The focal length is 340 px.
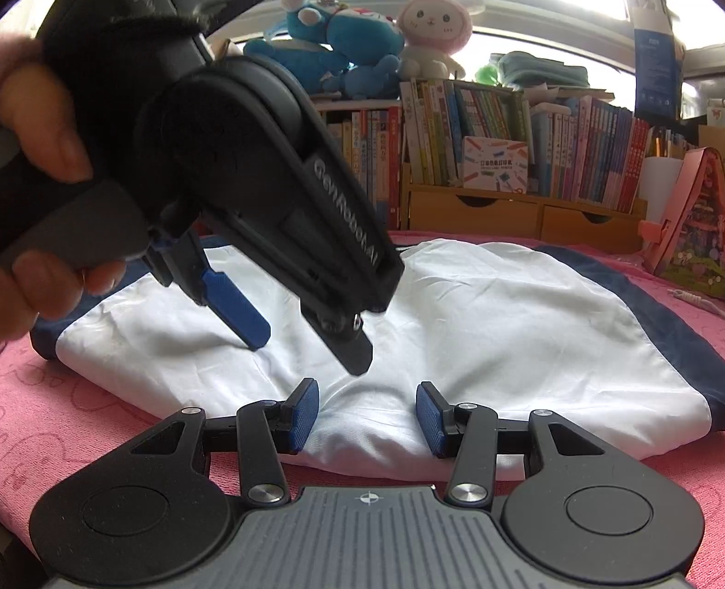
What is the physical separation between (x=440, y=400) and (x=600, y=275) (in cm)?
21.0

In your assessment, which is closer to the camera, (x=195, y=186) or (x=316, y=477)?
(x=195, y=186)

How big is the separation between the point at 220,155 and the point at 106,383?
147 millimetres

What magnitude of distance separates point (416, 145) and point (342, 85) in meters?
0.181

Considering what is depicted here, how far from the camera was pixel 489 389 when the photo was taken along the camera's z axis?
157mm

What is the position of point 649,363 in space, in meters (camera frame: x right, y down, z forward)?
(0.168, 0.038, 0.149)

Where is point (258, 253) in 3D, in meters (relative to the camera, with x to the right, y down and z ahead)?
(-0.033, -0.013, 0.105)

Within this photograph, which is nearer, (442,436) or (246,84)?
(246,84)

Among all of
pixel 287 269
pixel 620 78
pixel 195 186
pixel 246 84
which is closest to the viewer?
pixel 246 84

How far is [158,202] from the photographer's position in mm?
86

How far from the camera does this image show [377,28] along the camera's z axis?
0.483 m

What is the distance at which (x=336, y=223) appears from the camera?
8.5 centimetres

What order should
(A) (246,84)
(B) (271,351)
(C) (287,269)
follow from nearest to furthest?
(A) (246,84)
(C) (287,269)
(B) (271,351)

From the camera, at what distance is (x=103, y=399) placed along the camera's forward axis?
151 mm

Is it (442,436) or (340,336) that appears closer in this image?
(442,436)

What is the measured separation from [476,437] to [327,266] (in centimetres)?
6.2

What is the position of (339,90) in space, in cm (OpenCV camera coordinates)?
(-4.4, -37.6, 55.6)

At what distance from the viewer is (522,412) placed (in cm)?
12.6

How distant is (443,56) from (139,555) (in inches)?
30.48

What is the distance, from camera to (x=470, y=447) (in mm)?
73

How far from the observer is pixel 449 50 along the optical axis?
565 millimetres

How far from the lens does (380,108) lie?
54.9 cm

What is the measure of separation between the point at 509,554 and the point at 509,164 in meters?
0.604
